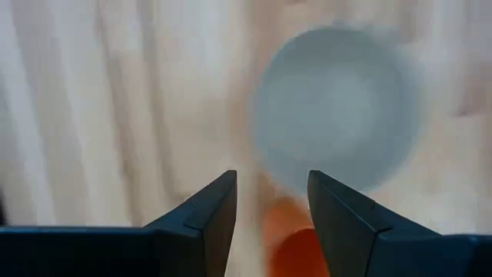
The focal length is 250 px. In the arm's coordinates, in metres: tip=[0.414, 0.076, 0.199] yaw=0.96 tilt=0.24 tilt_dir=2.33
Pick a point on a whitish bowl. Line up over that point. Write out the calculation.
Whitish bowl: at (338, 115)
Where the gripper would land: (249, 137)
Offset right in the picture ≈ 0.103 m
Offset up in the picture ≈ 0.027 m
Picture right, in the arm's axes = (cos(yaw), sin(yaw)) = (cos(0.96), sin(0.96)) = (0.574, 0.819)
Picture up, in the arm's axes = (-sin(yaw), cos(yaw)) = (-0.819, 0.574)
Move = offset right × picture right + offset up × picture up = 0.103 × (0.574, 0.819) + 0.027 × (-0.819, 0.574) = (0.037, 0.100) m
Goal = tip + move = (0.414, 0.076) + (0.037, 0.100) = (0.451, 0.176) m
Distance to move = √(0.037² + 0.100²) = 0.107 m
Already lined up (within 0.02 m)? 0.107 ≥ 0.02, so no
